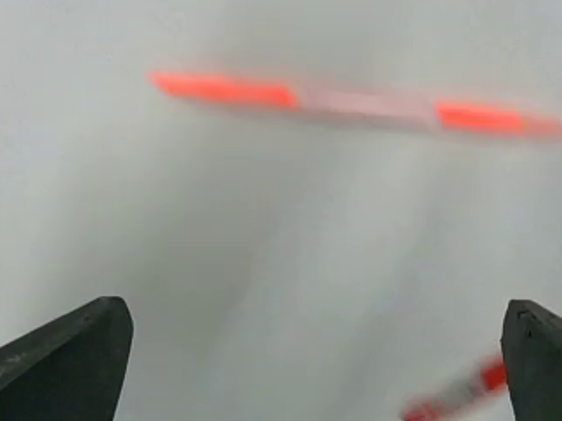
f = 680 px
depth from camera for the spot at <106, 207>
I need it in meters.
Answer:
0.247
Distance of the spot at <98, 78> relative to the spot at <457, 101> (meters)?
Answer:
0.120
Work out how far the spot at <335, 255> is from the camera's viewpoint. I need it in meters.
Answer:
0.251
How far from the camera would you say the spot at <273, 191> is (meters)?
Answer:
0.243
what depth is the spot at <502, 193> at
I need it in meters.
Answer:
0.240
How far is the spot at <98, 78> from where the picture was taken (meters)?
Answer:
0.232
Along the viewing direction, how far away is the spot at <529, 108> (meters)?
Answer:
0.228
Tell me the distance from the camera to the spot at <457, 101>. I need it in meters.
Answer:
0.229
